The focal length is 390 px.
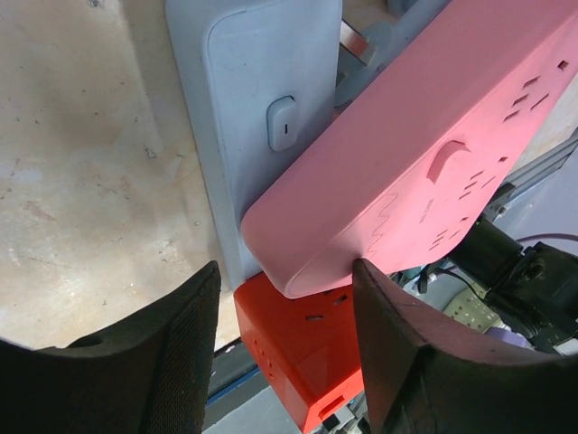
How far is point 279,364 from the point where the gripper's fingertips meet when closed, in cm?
4.2

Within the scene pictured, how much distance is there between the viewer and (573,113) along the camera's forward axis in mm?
470

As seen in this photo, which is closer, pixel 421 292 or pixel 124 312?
pixel 124 312

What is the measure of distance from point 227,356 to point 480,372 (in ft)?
0.84

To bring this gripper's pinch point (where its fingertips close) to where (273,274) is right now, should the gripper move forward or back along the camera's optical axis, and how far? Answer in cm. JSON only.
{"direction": "back", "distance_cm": 2.0}

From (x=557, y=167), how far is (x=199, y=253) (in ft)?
2.10

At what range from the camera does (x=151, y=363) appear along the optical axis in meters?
0.07

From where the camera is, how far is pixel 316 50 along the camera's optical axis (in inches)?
4.25

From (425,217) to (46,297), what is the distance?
0.15 metres

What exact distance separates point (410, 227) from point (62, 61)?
0.407 ft

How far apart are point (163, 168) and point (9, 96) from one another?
5.3cm

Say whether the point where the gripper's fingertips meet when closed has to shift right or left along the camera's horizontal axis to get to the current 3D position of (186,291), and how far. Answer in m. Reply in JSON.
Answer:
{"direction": "left", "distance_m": 0.028}

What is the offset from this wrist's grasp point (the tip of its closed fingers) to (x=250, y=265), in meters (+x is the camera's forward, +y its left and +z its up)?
(0.021, 0.016, -0.002)

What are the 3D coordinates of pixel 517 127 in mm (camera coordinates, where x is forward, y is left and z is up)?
(135, -80, 31)

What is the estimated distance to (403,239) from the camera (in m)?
0.15

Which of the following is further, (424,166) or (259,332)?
(259,332)

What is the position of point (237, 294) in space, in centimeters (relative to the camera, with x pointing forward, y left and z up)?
(17.7, 2.3, -3.5)

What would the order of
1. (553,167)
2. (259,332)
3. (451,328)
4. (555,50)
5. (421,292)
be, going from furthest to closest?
(553,167) → (421,292) → (259,332) → (555,50) → (451,328)

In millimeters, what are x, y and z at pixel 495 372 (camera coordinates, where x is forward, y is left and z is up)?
(50, -27, -20)

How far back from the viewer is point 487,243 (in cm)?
40.9

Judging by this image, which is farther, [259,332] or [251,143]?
[259,332]

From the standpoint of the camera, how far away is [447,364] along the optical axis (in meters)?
0.06

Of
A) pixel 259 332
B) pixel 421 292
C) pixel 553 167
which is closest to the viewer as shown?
pixel 259 332

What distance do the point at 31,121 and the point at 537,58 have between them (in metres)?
0.14

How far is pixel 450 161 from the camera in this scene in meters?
0.12

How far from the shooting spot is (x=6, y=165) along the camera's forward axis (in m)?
0.11

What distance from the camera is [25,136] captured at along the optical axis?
4.16 inches
